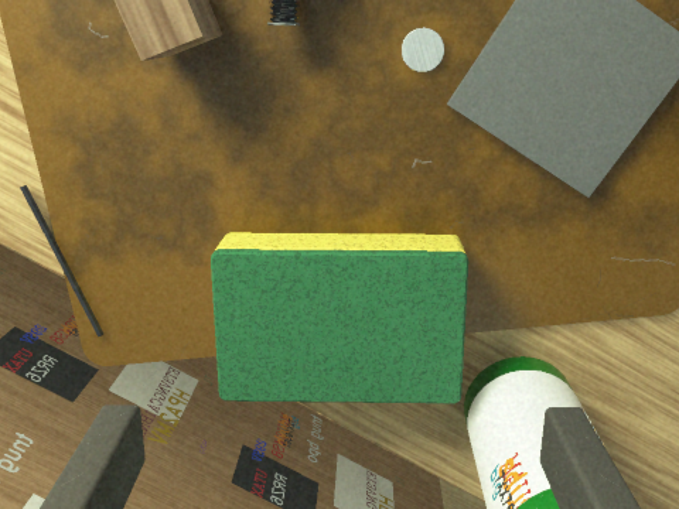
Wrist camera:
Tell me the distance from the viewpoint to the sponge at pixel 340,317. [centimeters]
31.2 cm.
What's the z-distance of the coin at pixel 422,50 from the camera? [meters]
0.306 m.
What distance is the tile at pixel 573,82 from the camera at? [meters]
0.304 m.
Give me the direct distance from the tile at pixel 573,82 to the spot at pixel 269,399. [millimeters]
196 mm.
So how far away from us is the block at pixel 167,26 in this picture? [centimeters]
27.2 cm.
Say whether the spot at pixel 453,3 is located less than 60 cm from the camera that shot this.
Yes.
